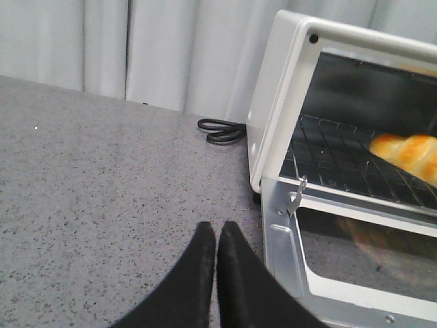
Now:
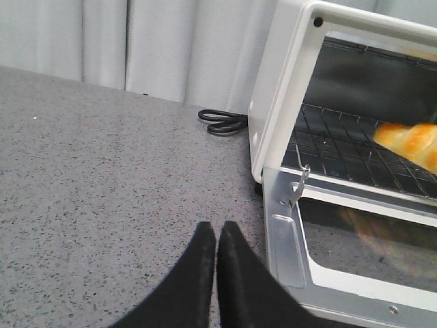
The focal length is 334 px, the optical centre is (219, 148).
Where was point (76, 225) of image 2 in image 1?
[76, 235]
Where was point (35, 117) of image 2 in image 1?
[36, 127]
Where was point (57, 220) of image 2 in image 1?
[58, 230]
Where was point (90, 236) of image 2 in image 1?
[90, 245]
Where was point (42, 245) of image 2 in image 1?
[43, 255]
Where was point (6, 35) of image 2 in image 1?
[8, 45]
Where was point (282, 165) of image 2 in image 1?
[280, 175]
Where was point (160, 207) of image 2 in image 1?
[159, 216]
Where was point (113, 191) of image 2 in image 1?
[113, 201]
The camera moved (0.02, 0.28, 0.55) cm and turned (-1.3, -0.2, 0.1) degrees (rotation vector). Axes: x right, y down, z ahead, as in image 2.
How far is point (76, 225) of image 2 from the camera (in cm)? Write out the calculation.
Match in image 1: (76, 235)
Lens distortion: small
Corrected for the turn = (76, 235) rotated by (1.3, 0.2, -0.1) degrees = (78, 227)
Shift in x = 78 - 76 = 2 px, too small to triangulate
Depth by eye ≈ 28.2 cm
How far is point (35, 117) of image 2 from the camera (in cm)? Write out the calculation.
Match in image 1: (36, 127)
Lens distortion: small
Corrected for the turn = (36, 127) rotated by (1.3, 0.2, -0.1) degrees = (37, 120)
Shift in y = 120 - 117 = 3 px, too small to triangulate
Depth by eye ≈ 44.2 cm
